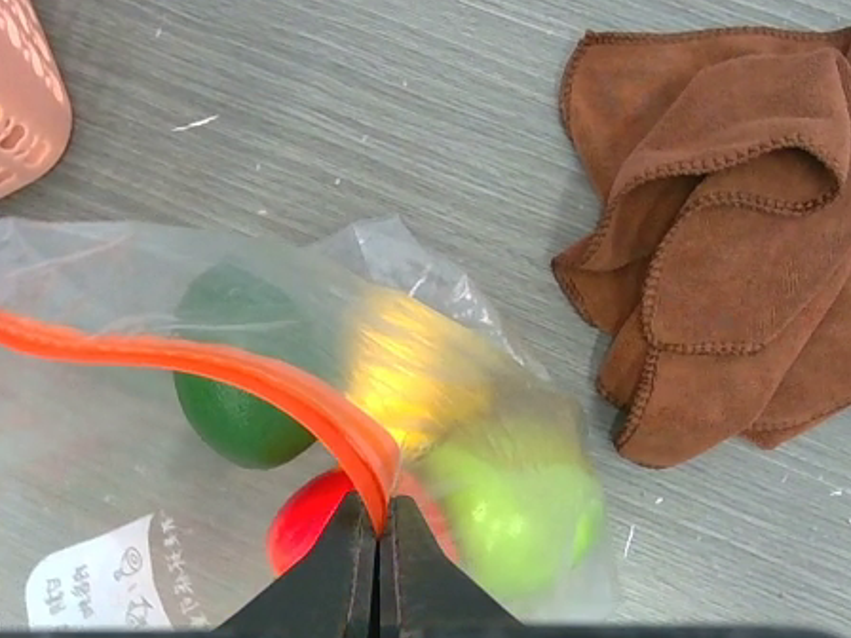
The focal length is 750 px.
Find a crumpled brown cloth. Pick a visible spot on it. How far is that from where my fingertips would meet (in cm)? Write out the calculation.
Where the fingertips would meet: at (377, 510), depth ≈ 14.9 cm
Crumpled brown cloth: at (760, 206), depth ≈ 31.2 cm
Forward = object depth - fingertip depth = 31.2 - 14.9 = 16.3 cm
Right of the fingertips ≈ 15.9 cm
Down from the fingertips ≈ -10.8 cm
Distance = √(forward² + right² + down²) = √(16.3² + 15.9² + (-10.8)²) = 25.2 cm
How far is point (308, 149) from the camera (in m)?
0.391
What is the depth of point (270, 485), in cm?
37.5
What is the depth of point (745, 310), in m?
0.328
